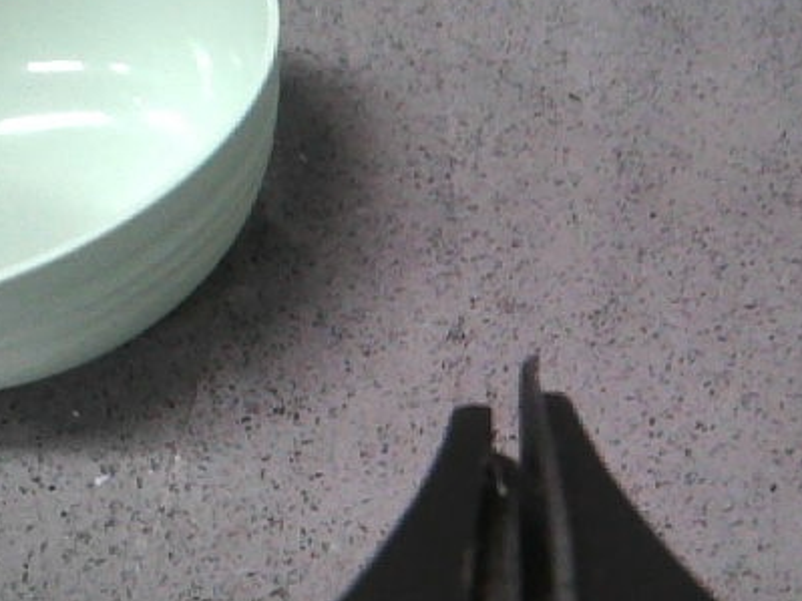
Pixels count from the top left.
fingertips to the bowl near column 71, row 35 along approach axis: 0.28 meters
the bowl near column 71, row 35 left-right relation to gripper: left
